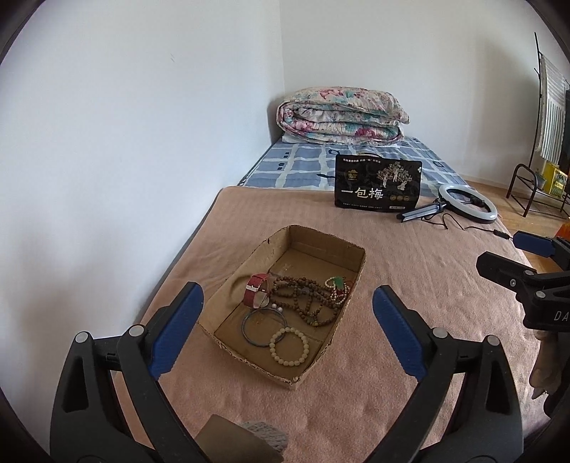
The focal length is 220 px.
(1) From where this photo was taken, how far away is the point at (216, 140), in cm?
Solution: 61.2 centimetres
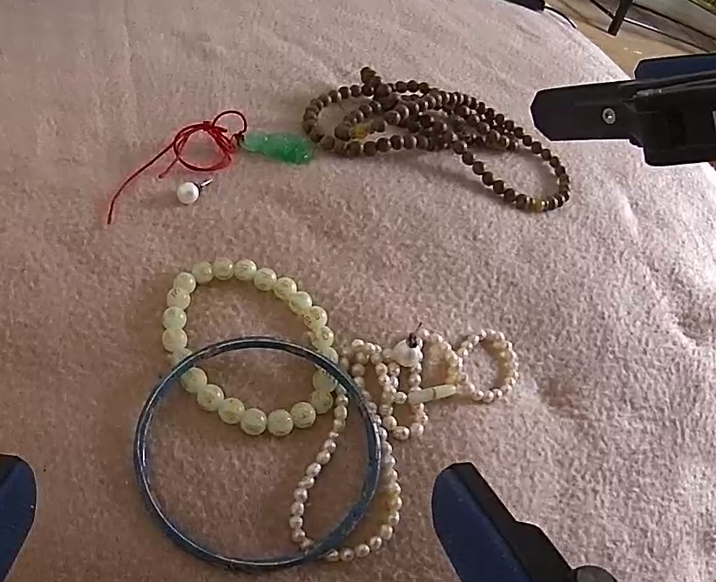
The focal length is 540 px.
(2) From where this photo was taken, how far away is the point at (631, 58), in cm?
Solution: 142.1 centimetres
